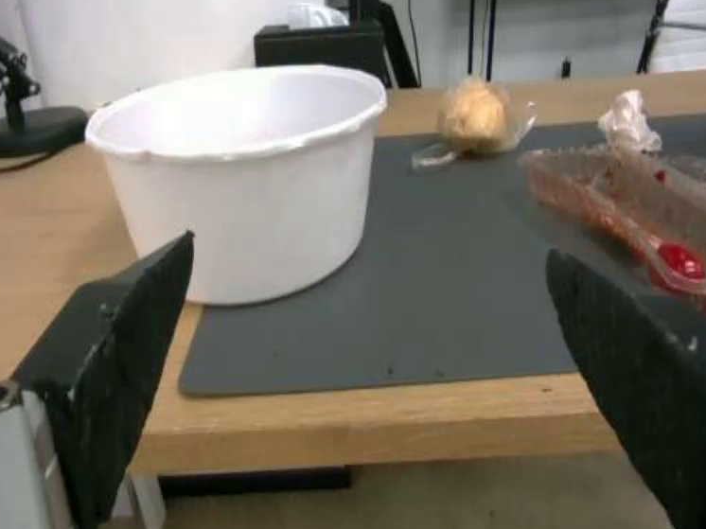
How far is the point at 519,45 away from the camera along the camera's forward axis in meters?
3.037

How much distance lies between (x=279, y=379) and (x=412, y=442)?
0.264 ft

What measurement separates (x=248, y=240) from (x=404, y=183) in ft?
0.756

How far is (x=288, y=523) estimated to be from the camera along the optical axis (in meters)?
1.128

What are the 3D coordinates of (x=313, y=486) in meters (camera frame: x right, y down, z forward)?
(-0.103, 0.433, 1.190)

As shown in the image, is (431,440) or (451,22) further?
(451,22)

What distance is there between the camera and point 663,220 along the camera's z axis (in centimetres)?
36.6

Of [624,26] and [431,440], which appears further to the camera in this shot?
[624,26]

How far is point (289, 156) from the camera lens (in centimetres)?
27.4

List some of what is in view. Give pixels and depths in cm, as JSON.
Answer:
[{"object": "white bowl", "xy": [244, 175], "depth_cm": 27.0}]

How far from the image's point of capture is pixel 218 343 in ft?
0.962

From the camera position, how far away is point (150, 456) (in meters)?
0.253

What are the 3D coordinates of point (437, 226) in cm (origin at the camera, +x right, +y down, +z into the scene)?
(7.3, -2.5, 40.4)

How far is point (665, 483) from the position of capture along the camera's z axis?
0.087 m

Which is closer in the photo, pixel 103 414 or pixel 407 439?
pixel 103 414

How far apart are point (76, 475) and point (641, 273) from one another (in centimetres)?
36.4

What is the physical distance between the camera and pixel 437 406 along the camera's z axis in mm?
252

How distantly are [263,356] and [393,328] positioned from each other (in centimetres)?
8.4
